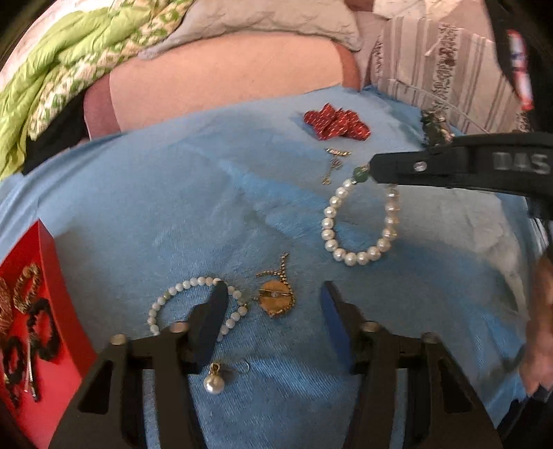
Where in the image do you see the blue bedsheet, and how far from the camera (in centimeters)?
(173, 193), 19.6 centimeters

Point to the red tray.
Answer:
(52, 276)

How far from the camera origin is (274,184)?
20.5cm

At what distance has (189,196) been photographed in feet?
0.63

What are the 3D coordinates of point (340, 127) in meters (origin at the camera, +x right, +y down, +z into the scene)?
(0.089, -0.139, 0.254)

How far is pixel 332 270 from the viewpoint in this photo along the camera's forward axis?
0.14m

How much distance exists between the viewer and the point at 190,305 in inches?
4.90

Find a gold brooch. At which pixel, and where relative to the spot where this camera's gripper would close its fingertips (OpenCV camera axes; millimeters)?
(277, 301), offset (2, 8, -7)

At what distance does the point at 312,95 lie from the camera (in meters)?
0.46

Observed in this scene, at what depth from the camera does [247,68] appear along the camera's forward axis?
39.9 centimetres

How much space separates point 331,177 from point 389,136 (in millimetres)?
190

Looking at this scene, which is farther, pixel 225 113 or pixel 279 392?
pixel 225 113

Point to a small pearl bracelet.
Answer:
(162,301)

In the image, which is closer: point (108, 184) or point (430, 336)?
point (430, 336)

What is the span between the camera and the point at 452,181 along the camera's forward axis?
0.251ft

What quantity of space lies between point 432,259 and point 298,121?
28.7cm

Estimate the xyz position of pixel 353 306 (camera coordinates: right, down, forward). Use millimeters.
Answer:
(36, 35, 88)

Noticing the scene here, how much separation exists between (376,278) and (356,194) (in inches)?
3.70

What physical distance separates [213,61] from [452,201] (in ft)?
1.75

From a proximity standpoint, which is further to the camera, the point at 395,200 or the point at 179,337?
the point at 395,200

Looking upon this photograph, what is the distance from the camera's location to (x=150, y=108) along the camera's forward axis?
0.36 m

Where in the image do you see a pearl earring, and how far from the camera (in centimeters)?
[213,382], 8.8 centimeters

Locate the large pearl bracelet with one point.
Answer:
[359,238]
